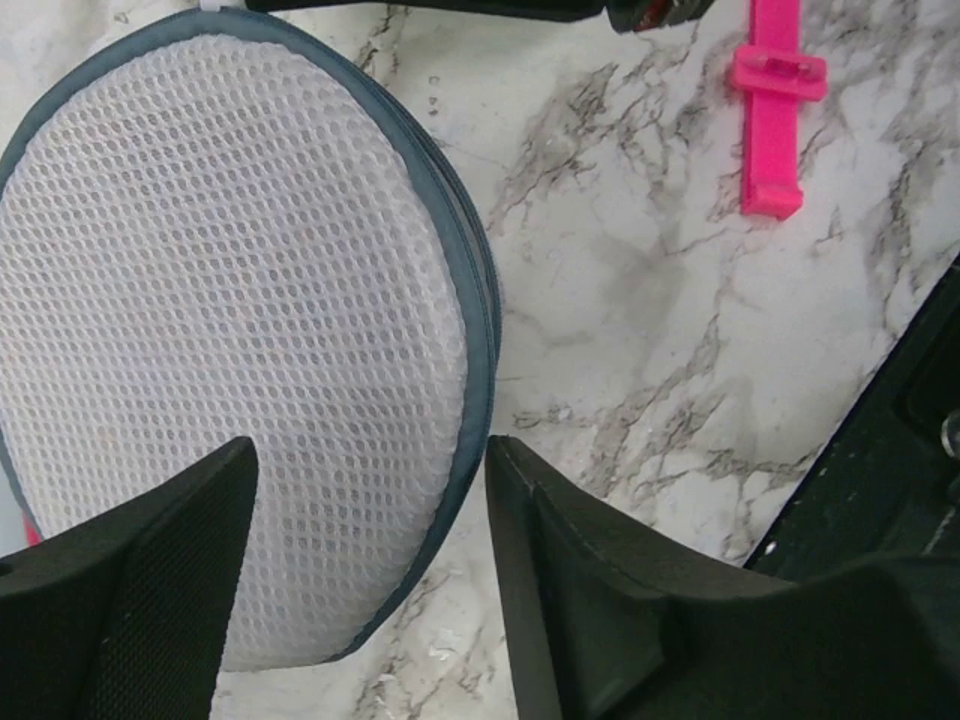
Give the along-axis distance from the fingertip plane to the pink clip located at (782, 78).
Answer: 257mm from the fingertips.
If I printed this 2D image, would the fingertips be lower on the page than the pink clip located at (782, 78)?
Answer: Yes.
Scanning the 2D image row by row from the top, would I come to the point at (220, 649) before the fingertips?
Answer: No.
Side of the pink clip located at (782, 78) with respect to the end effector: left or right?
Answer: Right, that's it.
